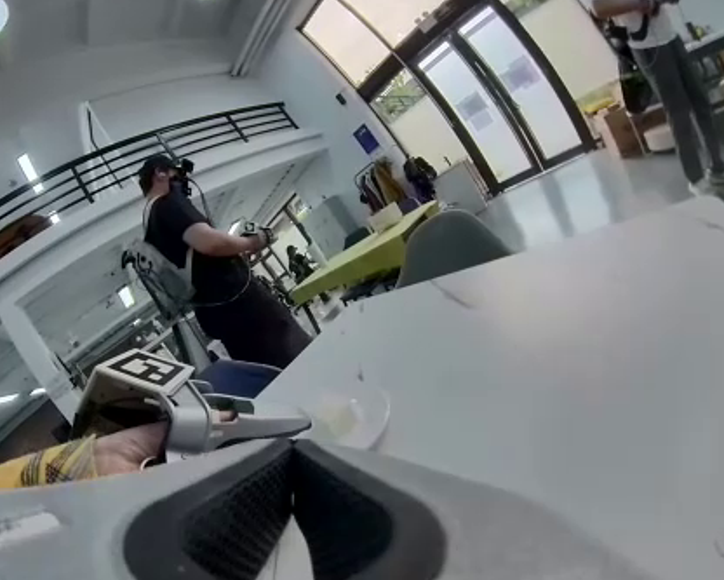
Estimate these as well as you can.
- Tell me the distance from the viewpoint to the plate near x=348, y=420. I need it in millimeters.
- It's 270 mm away.
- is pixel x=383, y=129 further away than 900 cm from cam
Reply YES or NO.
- NO.
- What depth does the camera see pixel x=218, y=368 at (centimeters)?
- 71.3 cm or so.
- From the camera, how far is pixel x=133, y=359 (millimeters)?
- 157 mm, roughly.
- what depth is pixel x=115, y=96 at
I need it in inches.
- Estimated at 91.5 in.
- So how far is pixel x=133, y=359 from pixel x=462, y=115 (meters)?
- 4.439 m
